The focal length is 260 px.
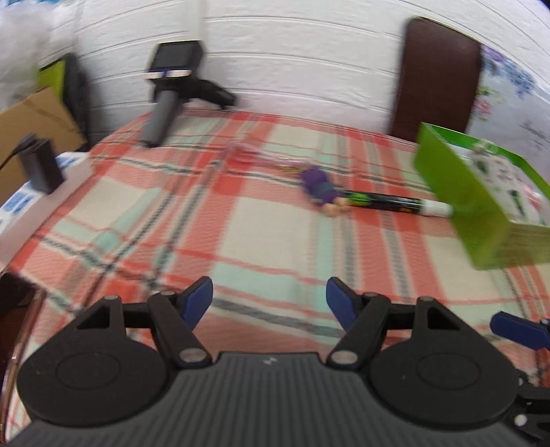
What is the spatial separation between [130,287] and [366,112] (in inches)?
18.18

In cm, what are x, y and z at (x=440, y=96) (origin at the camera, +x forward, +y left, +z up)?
(34.7, -31.4, 22.8)

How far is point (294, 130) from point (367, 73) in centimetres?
18.4

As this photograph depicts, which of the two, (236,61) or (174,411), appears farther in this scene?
(236,61)

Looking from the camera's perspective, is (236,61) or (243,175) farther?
(236,61)

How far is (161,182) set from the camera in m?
0.27

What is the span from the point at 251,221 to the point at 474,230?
225mm

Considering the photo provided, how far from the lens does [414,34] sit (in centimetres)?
29.5

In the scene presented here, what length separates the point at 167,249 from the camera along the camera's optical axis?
195mm

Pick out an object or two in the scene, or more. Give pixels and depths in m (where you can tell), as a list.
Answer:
- purple keychain toy (319, 187): 0.245 m
- black adapter (37, 165)
- small tripod (171, 89): 0.333 m
- white cap (436, 208): 0.240 m
- green box (481, 203): 0.185 m

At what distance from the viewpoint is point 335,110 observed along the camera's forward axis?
43.6 cm

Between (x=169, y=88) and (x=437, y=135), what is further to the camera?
(x=169, y=88)

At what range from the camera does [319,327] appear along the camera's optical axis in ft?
0.52

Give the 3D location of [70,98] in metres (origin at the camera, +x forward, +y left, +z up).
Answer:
(0.389, 0.432, 0.271)

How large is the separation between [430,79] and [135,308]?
510mm

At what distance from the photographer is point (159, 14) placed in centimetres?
34.3

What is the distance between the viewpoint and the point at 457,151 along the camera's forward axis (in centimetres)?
30.5

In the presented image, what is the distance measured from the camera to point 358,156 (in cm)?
33.4
